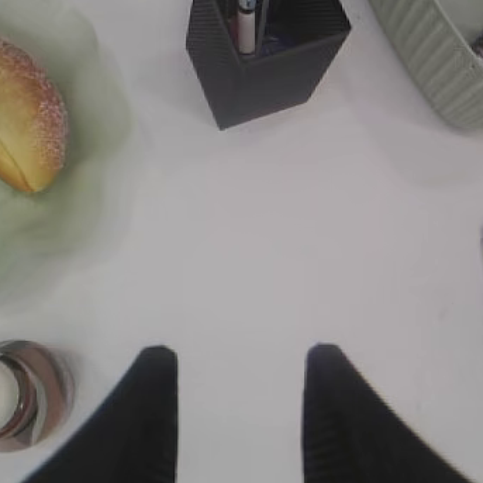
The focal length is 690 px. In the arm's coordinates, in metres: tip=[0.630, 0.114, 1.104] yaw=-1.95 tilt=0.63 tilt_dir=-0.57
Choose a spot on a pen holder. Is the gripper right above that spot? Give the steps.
Pen holder: at (307, 26)
Where the gripper would land: (161, 390)
Offset right in the picture: about 0.086 m
Offset up in the picture: about 0.236 m
Picture right, in the arm's axes = (cos(yaw), sin(yaw)) = (cos(-1.95), sin(-1.95)) = (-0.370, -0.929)
Picture up, in the arm's axes = (-sin(yaw), cos(yaw)) = (0.929, -0.370)
Move = offset right * picture right + offset up * picture up = 0.086 * (-0.370, -0.929) + 0.236 * (0.929, -0.370) = (0.187, -0.167) m
Target = tip + move = (0.630, 0.114) + (0.187, -0.167) = (0.817, -0.053) m
Distance to move = sqrt(0.187^2 + (-0.167)^2) = 0.251 m
Lined up (within 0.02 m)? 0.251 >= 0.02, so no
